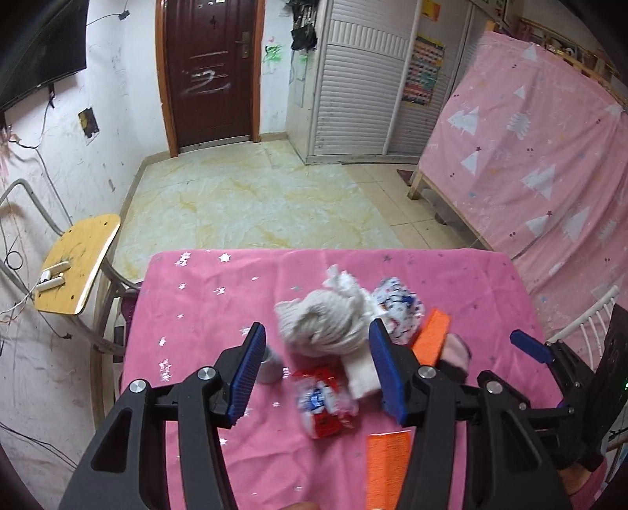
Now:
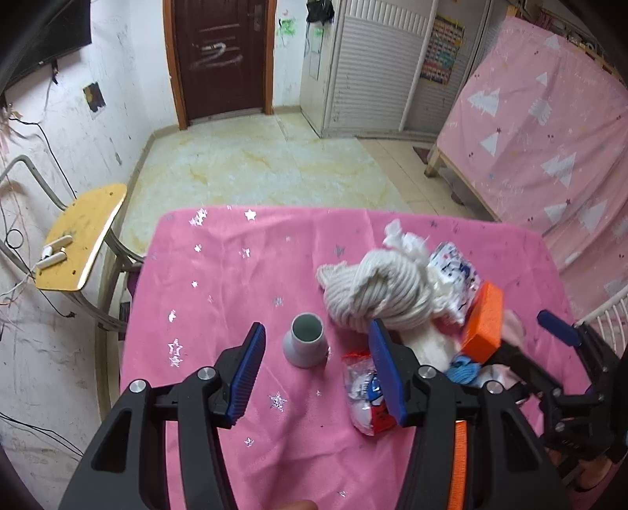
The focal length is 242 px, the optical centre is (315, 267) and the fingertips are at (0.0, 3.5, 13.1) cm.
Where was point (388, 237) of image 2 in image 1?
[328, 279]
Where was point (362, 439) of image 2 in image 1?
[311, 442]
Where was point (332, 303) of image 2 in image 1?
[281, 332]
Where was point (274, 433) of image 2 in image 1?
[241, 435]
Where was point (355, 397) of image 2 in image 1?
[300, 407]
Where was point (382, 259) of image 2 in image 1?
[316, 299]
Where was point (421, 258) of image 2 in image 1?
[356, 295]
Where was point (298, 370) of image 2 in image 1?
[261, 385]
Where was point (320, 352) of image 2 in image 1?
[276, 371]
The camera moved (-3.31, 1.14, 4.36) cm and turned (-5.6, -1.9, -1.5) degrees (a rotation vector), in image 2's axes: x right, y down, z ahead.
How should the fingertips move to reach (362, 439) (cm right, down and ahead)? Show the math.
In image 1: (311, 442)
Lens distortion: too large to triangulate
Estimated depth: about 13.8 cm
Right of the camera: about 3.4 cm
Down from the camera: about 12.3 cm
From the fingertips = (right, down, depth) - fingertips = (3.4, 12.3, 13.8) - (0.0, 3.5, 13.1) = (3.4, 8.8, 0.7) cm
If I closed now, would that point be between the fingertips? no
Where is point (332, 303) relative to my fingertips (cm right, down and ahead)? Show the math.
In image 1: (281, 332)
Lens distortion: small
Corrected for the turn = (281, 332) rotated by (5.6, 1.9, 1.5) degrees = (288, 306)
Disparity in x = 288 - 332 = -44 px
Pixels from centre = 288 - 315 = -27 px
Depth = (focal length * move right - pixels from centre * move ahead) / disparity = (242 * (-3.31) - (-27) * 4.36) / (-44) = (-801.02 - (-117.72)) / (-44) = -683.3 / (-44) = 15.5 cm
Right of the camera = (x - centre x) * depth / focal length = (332 - 315) * 15.5 / 242 = 1.1 cm
Down from the camera = (y - centre y) * depth / focal length = (303 - 267) * 15.5 / 242 = 2.3 cm
From the fingertips = (right, down, depth) - fingertips = (1.1, 2.3, 15.5) - (0.0, 3.5, 13.1) = (1.1, -1.2, 2.4) cm
If I closed now, would that point be between the fingertips? no
